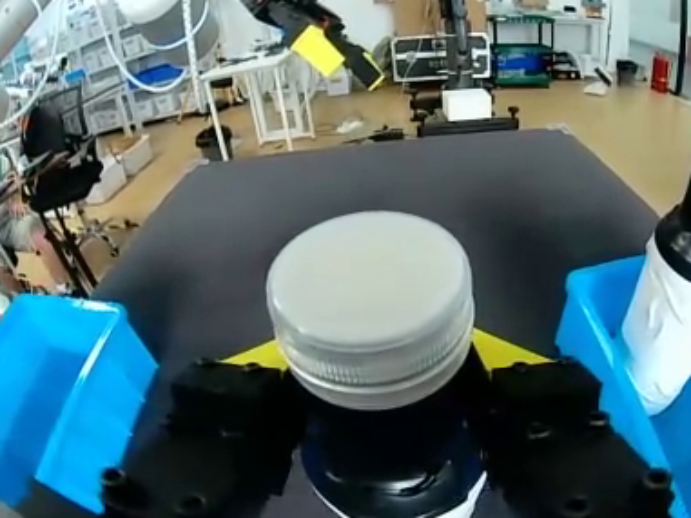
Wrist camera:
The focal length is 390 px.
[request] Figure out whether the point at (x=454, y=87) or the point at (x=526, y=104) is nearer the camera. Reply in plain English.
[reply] Between the point at (x=526, y=104) and the point at (x=454, y=87), the one closer to the camera is the point at (x=454, y=87).
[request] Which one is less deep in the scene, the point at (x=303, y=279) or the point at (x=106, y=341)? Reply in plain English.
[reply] Between the point at (x=303, y=279) and the point at (x=106, y=341), the one that comes first in depth is the point at (x=303, y=279).
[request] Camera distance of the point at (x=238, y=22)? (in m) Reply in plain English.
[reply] The distance from the camera to the point at (x=238, y=22) is 3.524 metres.
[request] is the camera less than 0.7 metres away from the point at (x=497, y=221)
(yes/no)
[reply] yes
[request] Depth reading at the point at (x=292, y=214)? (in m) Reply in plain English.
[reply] The estimated depth of the point at (x=292, y=214) from the camera is 0.480 metres.
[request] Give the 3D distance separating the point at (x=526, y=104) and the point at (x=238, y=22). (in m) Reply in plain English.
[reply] The distance from the point at (x=526, y=104) to the point at (x=238, y=22) is 3.142 metres.
